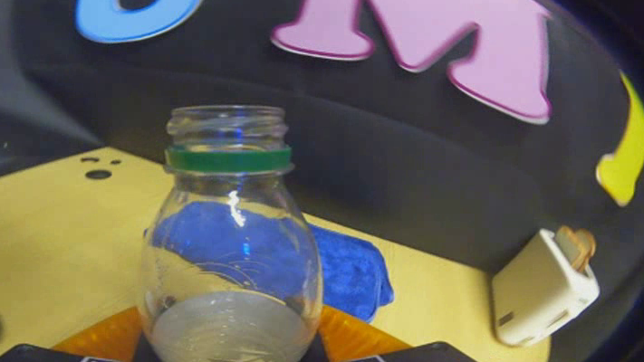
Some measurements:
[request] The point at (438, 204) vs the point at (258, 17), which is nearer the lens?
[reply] The point at (258, 17) is closest.
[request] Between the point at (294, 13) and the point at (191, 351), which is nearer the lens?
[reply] The point at (191, 351), I think.
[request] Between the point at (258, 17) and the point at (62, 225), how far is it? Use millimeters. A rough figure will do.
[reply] Approximately 480 mm.
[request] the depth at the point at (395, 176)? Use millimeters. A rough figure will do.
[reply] Roughly 513 mm from the viewpoint.
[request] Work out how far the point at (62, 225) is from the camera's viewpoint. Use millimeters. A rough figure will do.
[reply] 304 mm.
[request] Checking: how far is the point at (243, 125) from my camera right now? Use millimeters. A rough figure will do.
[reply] Looks like 80 mm.
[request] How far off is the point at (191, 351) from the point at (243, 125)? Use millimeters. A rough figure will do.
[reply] I'd say 81 mm.
